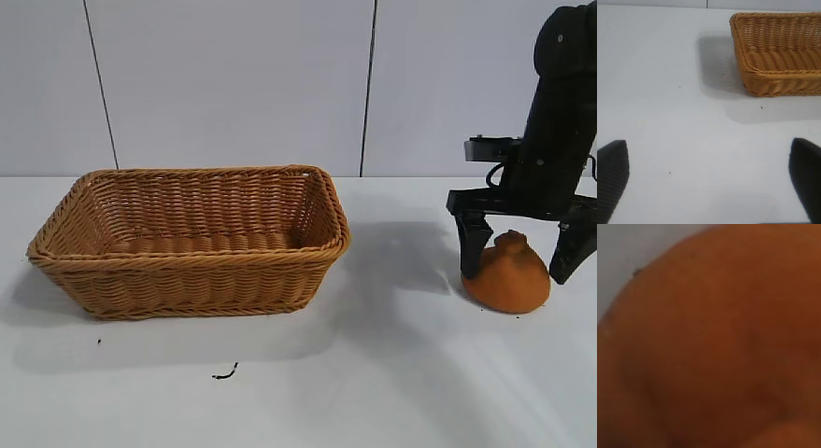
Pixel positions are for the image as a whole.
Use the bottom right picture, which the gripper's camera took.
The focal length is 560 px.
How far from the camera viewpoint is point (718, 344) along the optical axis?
10.0 cm

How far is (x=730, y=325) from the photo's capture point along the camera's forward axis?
10.1 centimetres

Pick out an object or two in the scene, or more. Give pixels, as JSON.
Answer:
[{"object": "orange", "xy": [772, 398]}]

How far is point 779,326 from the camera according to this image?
0.329ft

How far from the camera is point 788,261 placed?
0.107 metres

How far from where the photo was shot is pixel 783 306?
0.334ft

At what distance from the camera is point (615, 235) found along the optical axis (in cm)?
13.8

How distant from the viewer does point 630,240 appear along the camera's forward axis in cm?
13.7

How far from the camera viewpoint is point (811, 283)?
0.341 feet
